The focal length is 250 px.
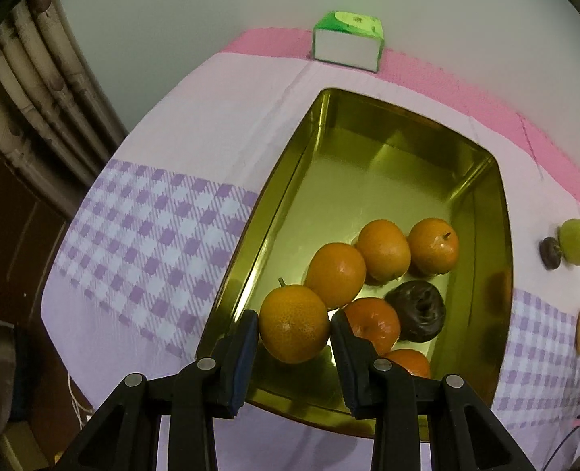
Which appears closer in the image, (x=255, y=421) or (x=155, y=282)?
(x=255, y=421)

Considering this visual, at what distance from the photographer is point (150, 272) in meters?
0.17

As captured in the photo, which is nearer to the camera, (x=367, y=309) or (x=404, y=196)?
(x=367, y=309)

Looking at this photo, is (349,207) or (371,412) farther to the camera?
(349,207)

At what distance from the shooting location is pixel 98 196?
20.1cm

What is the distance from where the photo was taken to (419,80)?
0.949 feet

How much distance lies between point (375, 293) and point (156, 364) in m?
0.17

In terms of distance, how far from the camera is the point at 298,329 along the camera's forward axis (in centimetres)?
10.6

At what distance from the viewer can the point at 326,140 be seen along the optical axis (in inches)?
8.61

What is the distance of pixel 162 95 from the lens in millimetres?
613

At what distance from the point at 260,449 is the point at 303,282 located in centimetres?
12.3

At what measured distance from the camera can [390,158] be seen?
213 millimetres

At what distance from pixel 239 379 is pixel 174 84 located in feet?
2.51

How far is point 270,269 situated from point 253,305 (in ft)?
0.09

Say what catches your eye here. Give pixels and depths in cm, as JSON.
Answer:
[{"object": "tin", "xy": [288, 206], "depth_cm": 18.9}]

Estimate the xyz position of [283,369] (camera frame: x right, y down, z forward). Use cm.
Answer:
(-0.4, 8.6, 14.2)

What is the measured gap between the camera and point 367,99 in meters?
0.18

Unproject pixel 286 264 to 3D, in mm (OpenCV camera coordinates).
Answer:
(-3, 20, 171)
